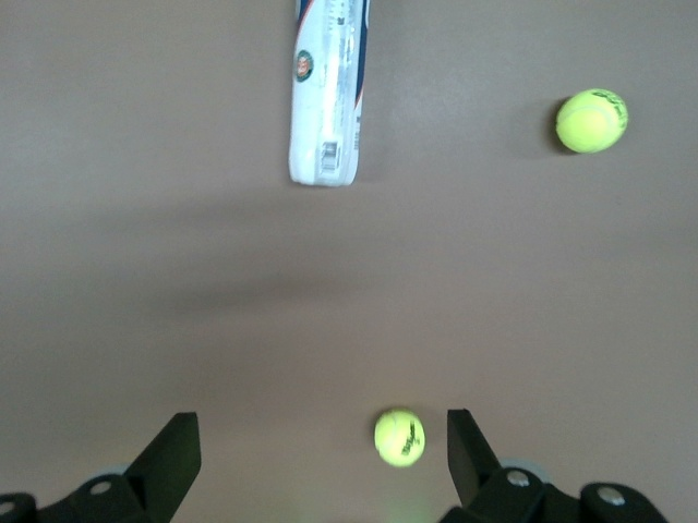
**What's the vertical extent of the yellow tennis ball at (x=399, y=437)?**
61 millimetres

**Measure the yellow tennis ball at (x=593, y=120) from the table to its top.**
58 millimetres

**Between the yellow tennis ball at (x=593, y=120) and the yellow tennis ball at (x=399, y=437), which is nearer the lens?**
the yellow tennis ball at (x=593, y=120)

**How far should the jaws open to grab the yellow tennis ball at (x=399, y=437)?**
66 millimetres

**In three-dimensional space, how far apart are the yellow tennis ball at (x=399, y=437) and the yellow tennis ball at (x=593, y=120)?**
435 millimetres

